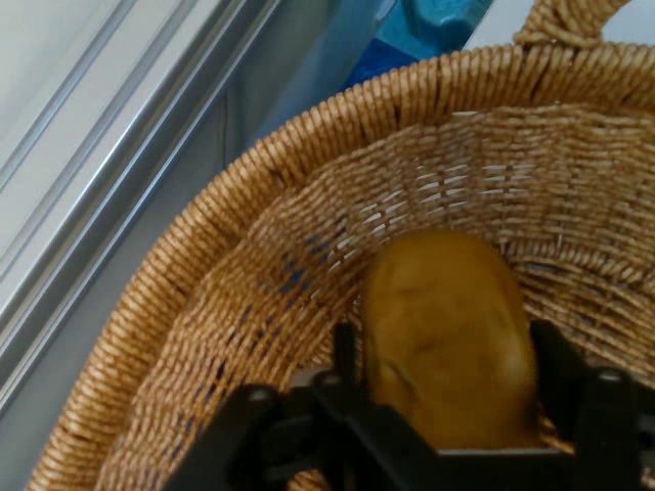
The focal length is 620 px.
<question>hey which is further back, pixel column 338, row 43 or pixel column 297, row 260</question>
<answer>pixel column 338, row 43</answer>
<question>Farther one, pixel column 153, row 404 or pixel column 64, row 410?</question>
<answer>pixel column 153, row 404</answer>
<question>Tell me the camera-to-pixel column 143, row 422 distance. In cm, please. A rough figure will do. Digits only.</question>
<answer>20</answer>
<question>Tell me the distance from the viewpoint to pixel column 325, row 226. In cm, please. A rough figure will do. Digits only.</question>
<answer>21</answer>
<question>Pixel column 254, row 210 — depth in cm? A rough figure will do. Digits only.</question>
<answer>19</answer>
